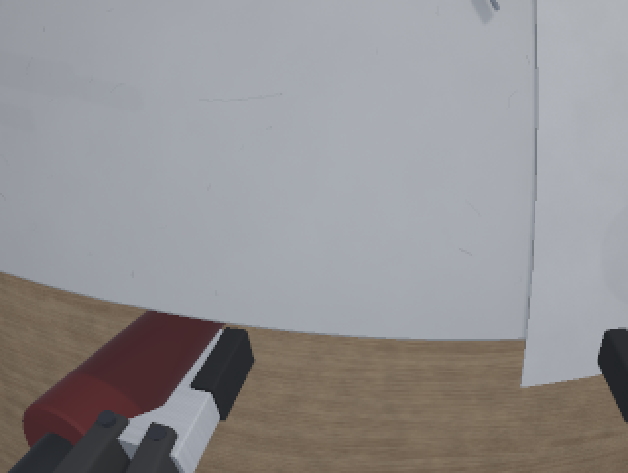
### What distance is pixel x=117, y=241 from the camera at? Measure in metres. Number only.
0.276

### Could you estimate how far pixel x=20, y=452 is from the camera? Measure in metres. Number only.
1.239

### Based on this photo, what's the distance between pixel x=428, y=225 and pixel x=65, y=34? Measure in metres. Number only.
0.279

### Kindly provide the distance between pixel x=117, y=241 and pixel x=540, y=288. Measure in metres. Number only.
0.276

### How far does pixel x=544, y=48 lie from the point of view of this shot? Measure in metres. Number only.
0.221

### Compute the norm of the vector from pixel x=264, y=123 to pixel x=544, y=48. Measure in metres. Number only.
0.178

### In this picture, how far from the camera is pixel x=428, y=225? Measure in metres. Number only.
0.252

